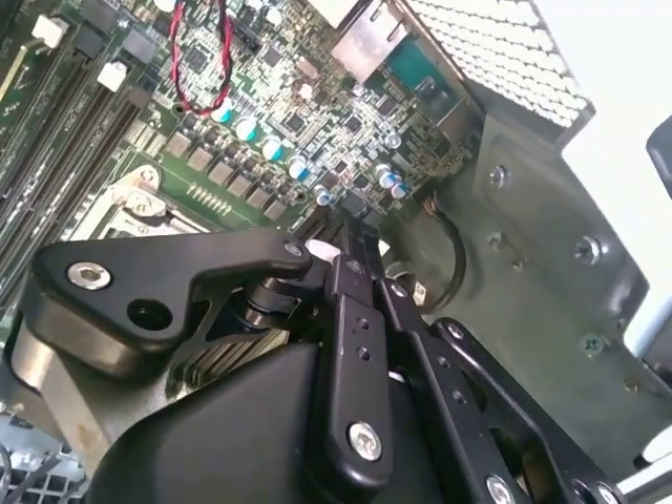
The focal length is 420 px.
Find the depth of pixel 83,23.
a) 5.0 centimeters
b) 14.4 centimeters
c) 8.5 centimeters
-> b
distance from pixel 401,66 to pixel 305,80?
a) 4.1 centimeters
b) 7.7 centimeters
-> a
Measure pixel 254,20 to pixel 305,464, straight line.
a) 15.5 centimeters
b) 3.6 centimeters
c) 7.4 centimeters
d) 32.2 centimeters
-> a
i need the depth for pixel 305,464
a) 3.0 centimeters
b) 13.2 centimeters
c) 6.3 centimeters
-> c
What distance separates pixel 401,66 from the camera?
a) 30.1 centimeters
b) 17.2 centimeters
-> b
Straight-line distance, pixel 300,45 to pixel 116,49?
a) 20.8 centimeters
b) 6.8 centimeters
c) 11.9 centimeters
-> b
Say the depth of pixel 254,20.
a) 28.6 centimeters
b) 15.7 centimeters
c) 4.7 centimeters
d) 8.6 centimeters
-> b
